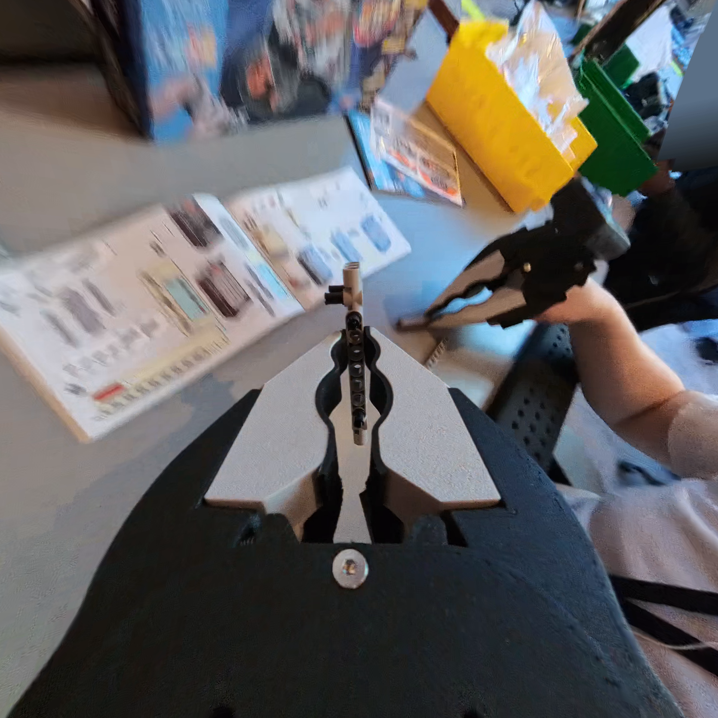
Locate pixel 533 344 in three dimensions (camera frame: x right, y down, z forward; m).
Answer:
(0.249, -0.021, 0.430)

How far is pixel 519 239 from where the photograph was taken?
308 millimetres

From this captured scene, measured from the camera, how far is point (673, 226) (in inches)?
32.20

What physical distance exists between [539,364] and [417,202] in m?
0.281

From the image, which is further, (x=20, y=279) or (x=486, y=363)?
(x=486, y=363)

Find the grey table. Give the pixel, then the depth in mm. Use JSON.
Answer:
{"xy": [77, 466], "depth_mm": 181}

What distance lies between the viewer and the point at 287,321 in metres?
0.275

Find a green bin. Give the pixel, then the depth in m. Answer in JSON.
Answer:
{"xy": [614, 128], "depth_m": 0.648}

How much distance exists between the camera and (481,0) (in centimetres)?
80.5

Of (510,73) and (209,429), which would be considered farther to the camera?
(510,73)

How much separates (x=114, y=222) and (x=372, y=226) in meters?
0.251

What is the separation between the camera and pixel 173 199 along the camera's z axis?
26.2cm

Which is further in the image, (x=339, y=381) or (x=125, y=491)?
(x=125, y=491)

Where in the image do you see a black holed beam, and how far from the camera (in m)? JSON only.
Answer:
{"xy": [356, 382], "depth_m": 0.141}

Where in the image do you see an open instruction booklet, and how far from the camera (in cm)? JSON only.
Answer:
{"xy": [175, 295], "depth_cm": 22.7}

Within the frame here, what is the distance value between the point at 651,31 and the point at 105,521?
207.9 centimetres

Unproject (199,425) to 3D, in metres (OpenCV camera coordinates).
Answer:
(-0.115, 0.048, 0.217)

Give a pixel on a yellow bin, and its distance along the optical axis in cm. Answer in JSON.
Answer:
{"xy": [501, 116], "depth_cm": 47.7}

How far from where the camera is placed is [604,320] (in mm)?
354

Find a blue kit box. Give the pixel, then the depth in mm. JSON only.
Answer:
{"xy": [233, 58], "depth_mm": 249}

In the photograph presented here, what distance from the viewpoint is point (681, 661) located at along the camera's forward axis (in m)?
0.221

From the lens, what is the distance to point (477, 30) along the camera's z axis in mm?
491

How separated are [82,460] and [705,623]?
1.482 feet
